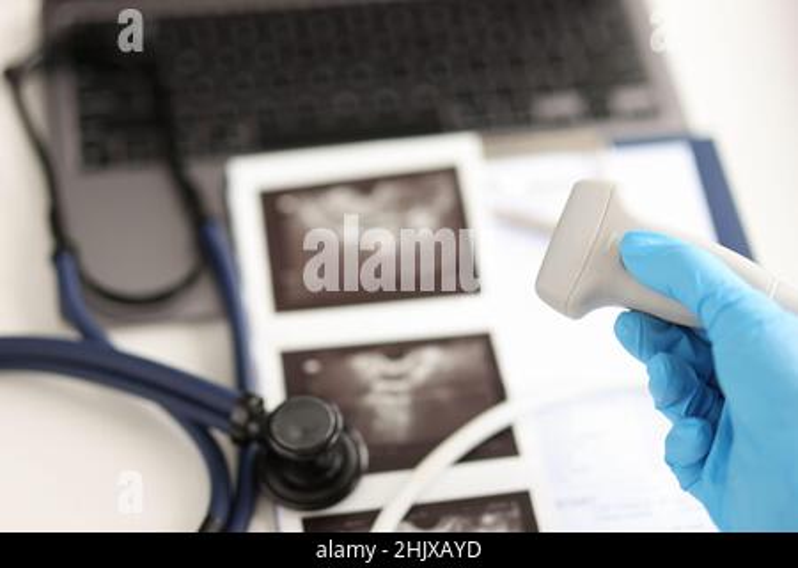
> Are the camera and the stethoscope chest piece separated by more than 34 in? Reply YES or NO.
NO
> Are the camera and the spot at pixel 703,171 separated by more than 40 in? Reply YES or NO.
NO
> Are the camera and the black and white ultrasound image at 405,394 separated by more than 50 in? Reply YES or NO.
NO
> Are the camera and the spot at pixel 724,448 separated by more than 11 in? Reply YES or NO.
YES
